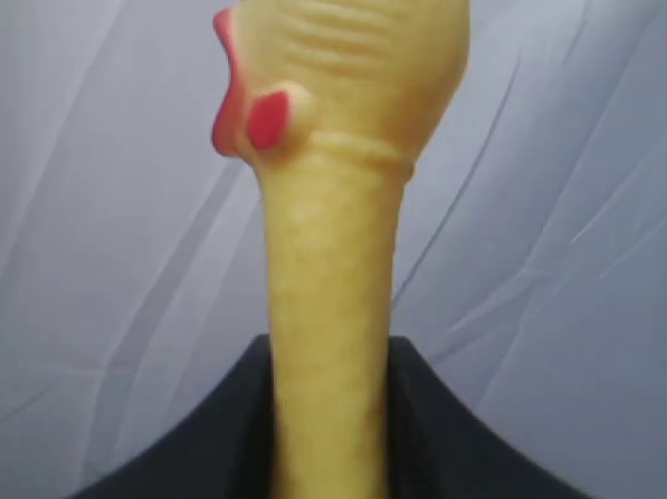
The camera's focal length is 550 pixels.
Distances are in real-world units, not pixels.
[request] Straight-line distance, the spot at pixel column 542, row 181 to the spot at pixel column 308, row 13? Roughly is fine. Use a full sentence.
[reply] A straight line from the spot at pixel column 542, row 181 to the spot at pixel column 308, row 13 would be 43 cm long.
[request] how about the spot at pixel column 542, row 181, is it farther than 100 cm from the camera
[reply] No.
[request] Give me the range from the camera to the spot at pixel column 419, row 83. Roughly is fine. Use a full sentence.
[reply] The spot at pixel column 419, row 83 sits 9 cm from the camera.
